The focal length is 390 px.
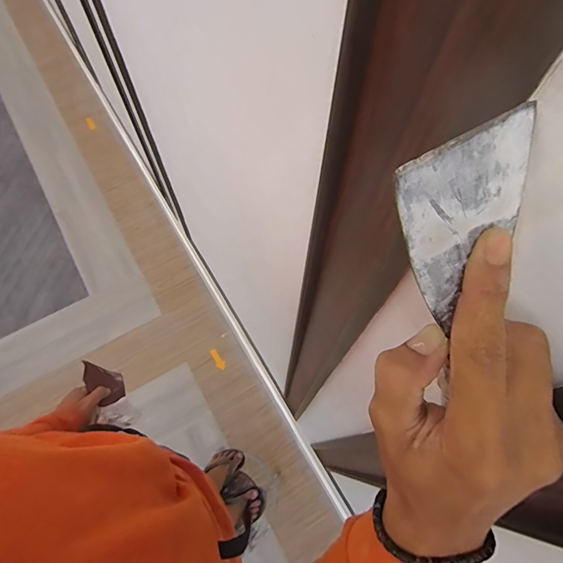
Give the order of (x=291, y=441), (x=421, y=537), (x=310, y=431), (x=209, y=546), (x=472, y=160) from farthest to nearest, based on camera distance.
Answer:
(x=291, y=441) > (x=310, y=431) > (x=209, y=546) > (x=421, y=537) > (x=472, y=160)

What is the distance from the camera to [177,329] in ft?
7.39

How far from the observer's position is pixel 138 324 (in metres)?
2.29

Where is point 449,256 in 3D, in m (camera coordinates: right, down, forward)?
(0.064, -0.010, 0.149)

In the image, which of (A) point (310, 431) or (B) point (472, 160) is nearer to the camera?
(B) point (472, 160)

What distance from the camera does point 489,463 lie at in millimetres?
147

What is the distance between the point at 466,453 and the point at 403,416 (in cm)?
3.1

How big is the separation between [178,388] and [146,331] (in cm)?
42.9

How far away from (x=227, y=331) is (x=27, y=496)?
1.95m

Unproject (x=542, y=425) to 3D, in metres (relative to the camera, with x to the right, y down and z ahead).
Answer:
(0.105, 0.058, 0.156)

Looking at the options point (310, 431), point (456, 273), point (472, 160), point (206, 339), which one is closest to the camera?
point (472, 160)

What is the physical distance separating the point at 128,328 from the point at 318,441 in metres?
1.38

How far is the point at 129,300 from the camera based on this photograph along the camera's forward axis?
233.6cm

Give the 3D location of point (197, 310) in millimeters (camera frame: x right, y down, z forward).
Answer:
(-492, 170, 2272)

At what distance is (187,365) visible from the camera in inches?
84.91

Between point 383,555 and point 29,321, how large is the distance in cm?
261.7

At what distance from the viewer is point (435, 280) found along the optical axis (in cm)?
15.1

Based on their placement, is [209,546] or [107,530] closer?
[107,530]

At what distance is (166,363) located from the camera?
2.18 m

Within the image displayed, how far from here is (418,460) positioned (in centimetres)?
17.7

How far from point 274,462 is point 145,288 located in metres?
1.24

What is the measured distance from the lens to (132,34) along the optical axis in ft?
3.79

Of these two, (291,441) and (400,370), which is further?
(291,441)
